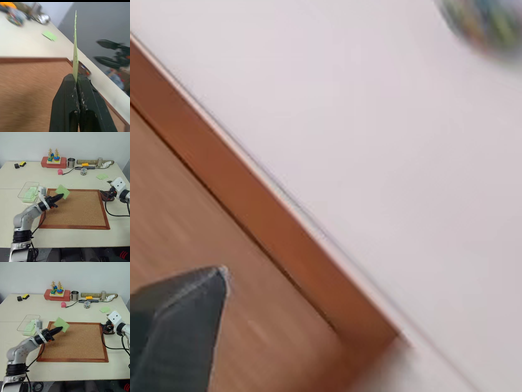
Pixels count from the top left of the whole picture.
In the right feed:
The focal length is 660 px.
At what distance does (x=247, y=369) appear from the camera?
0.593 ft

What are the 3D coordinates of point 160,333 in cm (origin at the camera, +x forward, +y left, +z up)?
(7.7, 1.9, -1.6)

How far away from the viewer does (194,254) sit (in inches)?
7.72

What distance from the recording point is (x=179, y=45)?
0.847ft

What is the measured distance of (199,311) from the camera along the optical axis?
9.2cm

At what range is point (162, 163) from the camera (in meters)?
0.212

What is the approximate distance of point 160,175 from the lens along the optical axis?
209 millimetres

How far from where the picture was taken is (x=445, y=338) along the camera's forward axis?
23.1 centimetres

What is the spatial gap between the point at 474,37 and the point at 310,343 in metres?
0.245

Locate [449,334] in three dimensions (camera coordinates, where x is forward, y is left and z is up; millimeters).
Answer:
(233, -45, -50)

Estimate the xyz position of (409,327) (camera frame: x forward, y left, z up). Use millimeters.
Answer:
(227, -30, -46)

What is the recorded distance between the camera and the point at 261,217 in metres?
0.218

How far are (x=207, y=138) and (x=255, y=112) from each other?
35 millimetres

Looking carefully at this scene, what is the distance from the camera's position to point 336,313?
0.668 feet

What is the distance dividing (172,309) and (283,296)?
12.0 cm

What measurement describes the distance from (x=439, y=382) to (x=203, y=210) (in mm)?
97
